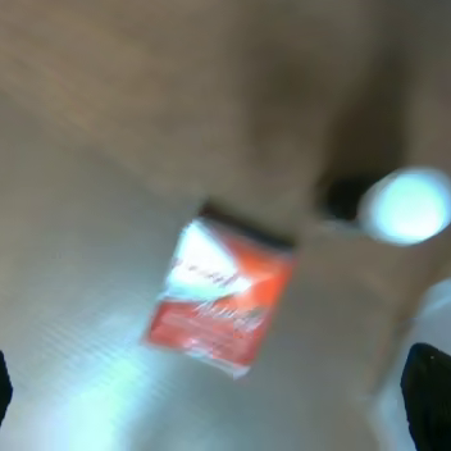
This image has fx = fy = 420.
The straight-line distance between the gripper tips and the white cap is 124 millimetres.
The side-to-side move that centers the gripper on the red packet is 22 millimetres to the right.
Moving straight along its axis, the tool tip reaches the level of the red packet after 146 millimetres.
